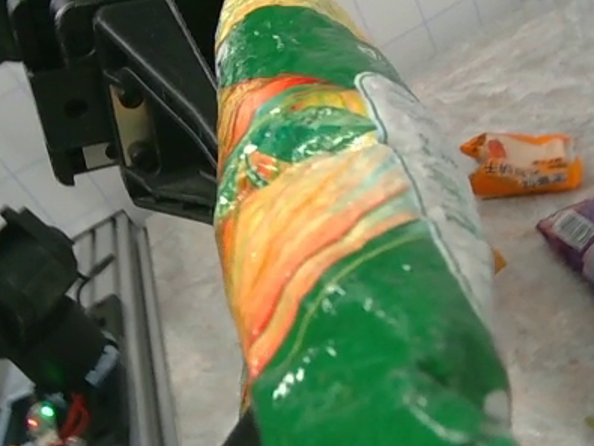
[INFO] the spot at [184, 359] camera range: 48.3 cm
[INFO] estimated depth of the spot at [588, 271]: 33.4 cm
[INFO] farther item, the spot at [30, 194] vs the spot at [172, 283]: the spot at [30, 194]
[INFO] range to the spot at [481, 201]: 46.4 cm
